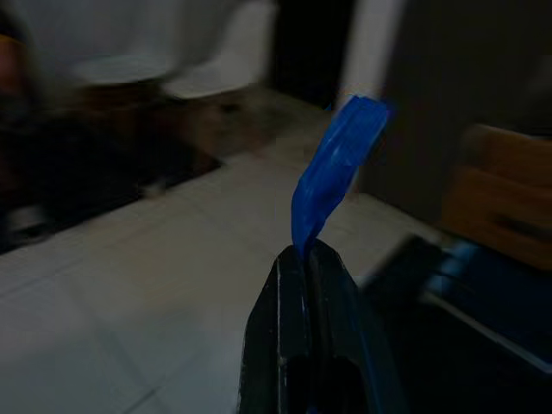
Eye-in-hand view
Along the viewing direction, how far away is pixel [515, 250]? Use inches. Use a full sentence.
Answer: Pixel [515, 250] lies at roughly 32.4 inches from the camera.
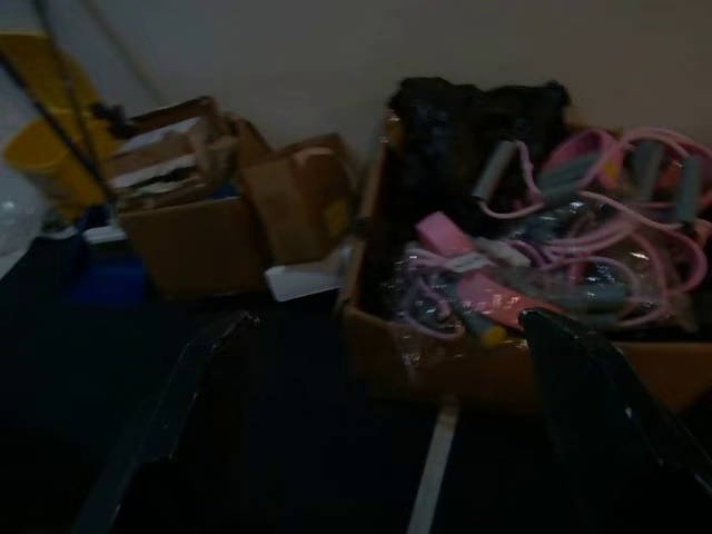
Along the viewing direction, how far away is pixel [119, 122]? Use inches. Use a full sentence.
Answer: Pixel [119, 122] lies at roughly 36.4 inches from the camera.
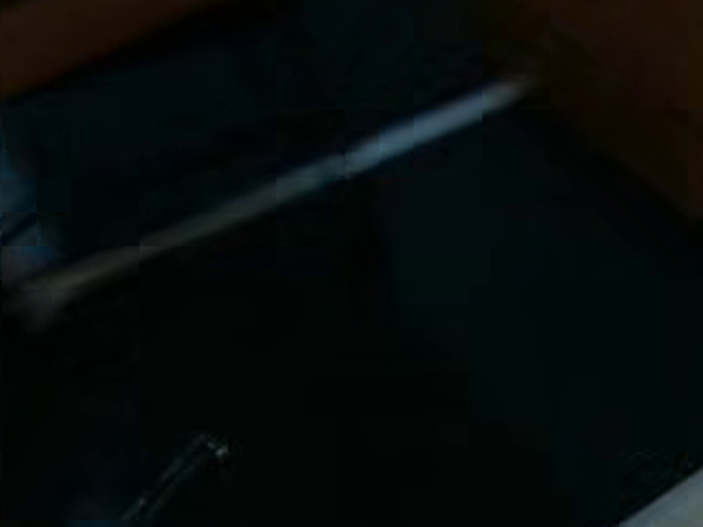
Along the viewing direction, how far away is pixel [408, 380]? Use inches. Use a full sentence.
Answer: Pixel [408, 380] lies at roughly 37.1 inches from the camera.
